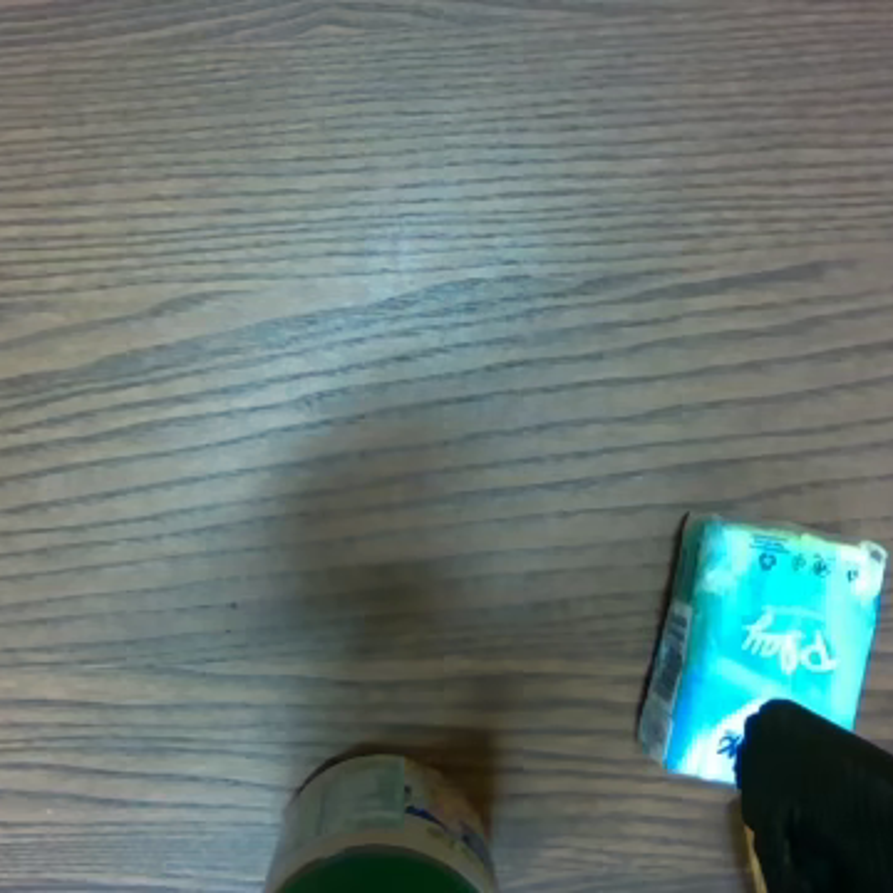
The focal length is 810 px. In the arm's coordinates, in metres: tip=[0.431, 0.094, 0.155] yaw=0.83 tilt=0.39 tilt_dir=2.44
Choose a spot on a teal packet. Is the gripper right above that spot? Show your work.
Teal packet: at (770, 623)
Where the gripper would land: (369, 533)
Error right in the image: about 0.112 m
Error up in the image: about -0.021 m
Image right, in the arm's axes = (cos(yaw), sin(yaw)) = (cos(0.83), sin(0.83)) = (0.675, 0.738)
Image up, in the arm's axes = (-sin(yaw), cos(yaw)) = (-0.738, 0.675)
Move = error right * image right + error up * image up = 0.112 * (0.675, 0.738) + (-0.021) * (-0.738, 0.675) = (0.091, 0.068) m
New position = tip + move = (0.431, 0.094) + (0.091, 0.068) = (0.522, 0.162) m
Distance to move = sqrt(0.091^2 + 0.068^2) = 0.114 m
Lined up (within 0.02 m)? 0.114 >= 0.02, so no
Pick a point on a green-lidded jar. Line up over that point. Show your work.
Green-lidded jar: at (383, 829)
Where the gripper would land: (369, 533)
Error right in the image: about 0.005 m
Error up in the image: about -0.066 m
Image right, in the arm's axes = (cos(yaw), sin(yaw)) = (cos(0.83), sin(0.83)) = (0.675, 0.738)
Image up, in the arm's axes = (-sin(yaw), cos(yaw)) = (-0.738, 0.675)
Move = error right * image right + error up * image up = 0.005 * (0.675, 0.738) + (-0.066) * (-0.738, 0.675) = (0.052, -0.041) m
New position = tip + move = (0.431, 0.094) + (0.052, -0.041) = (0.483, 0.053) m
Distance to move = sqrt(0.052^2 + (-0.041)^2) = 0.066 m
Lined up already (within 0.02 m)? 0.066 >= 0.02, so no
